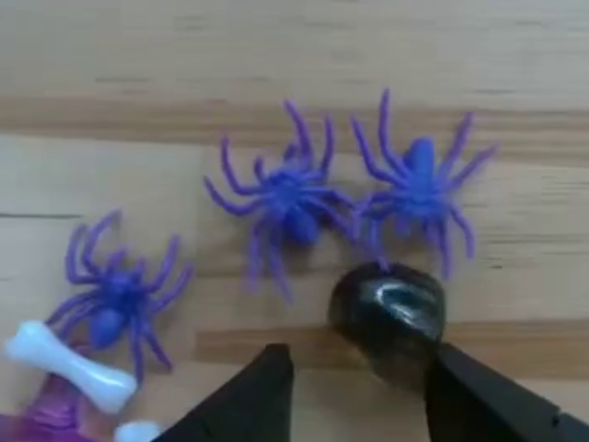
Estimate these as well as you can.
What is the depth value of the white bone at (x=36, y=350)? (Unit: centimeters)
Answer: Approx. 10.2 cm
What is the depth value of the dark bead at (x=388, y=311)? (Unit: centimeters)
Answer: Approx. 10.0 cm
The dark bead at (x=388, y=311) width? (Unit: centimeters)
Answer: Approx. 2.3 cm
